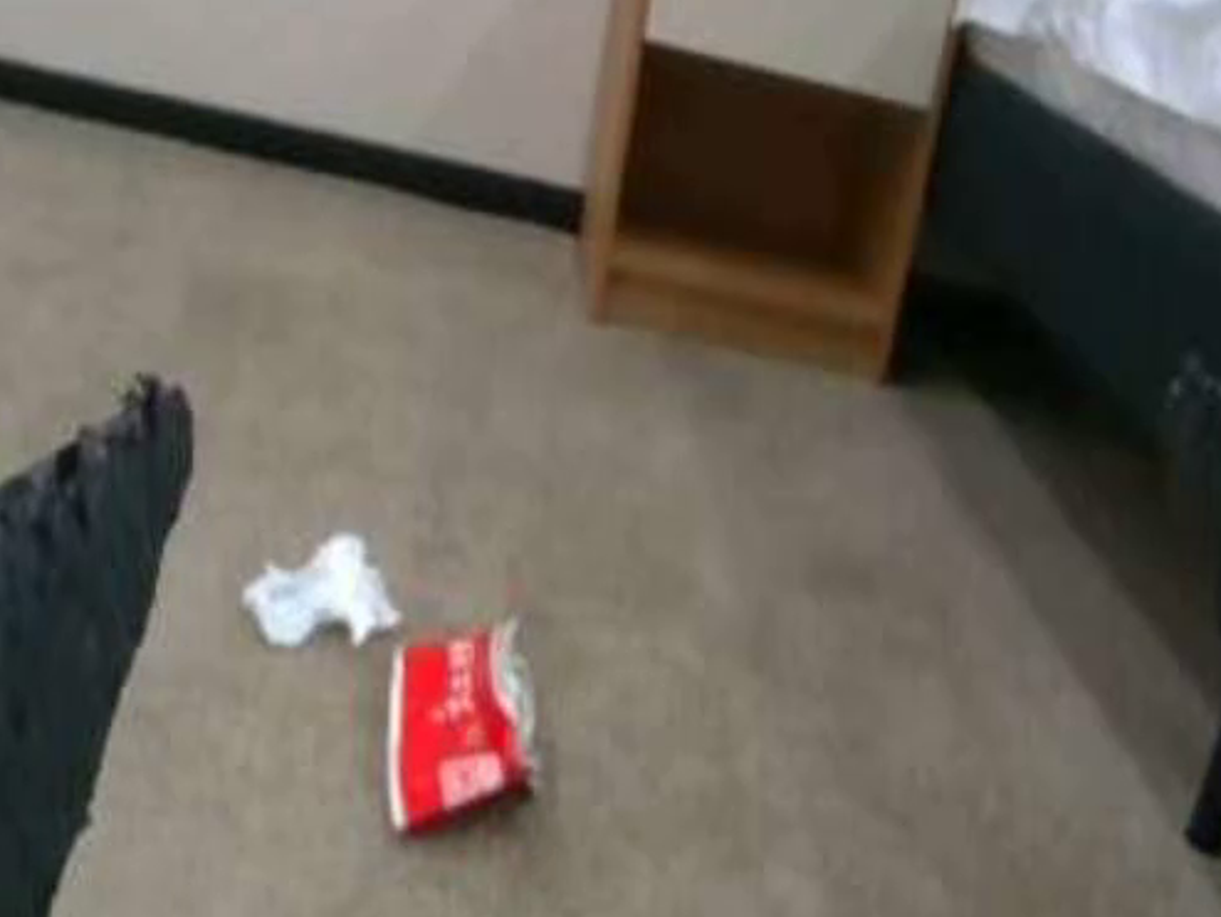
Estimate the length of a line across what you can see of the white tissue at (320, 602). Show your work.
Actual span ≈ 9.4 cm
Edge pixels: (261, 631), (379, 574)
Span in pixels = √((379 - 261)² + (631 - 574)²) = 131 px
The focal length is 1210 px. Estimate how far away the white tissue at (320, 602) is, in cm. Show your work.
Distance = focal length · actual span / span in pixels = 1210 · 9.4 / 131 = 86.8 cm
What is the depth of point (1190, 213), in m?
1.00
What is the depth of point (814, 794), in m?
0.87
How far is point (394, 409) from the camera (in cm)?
122.5
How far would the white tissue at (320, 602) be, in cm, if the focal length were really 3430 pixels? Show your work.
Distance = focal length · actual span / span in pixels = 3430 · 9.4 / 131 = 246.1 cm
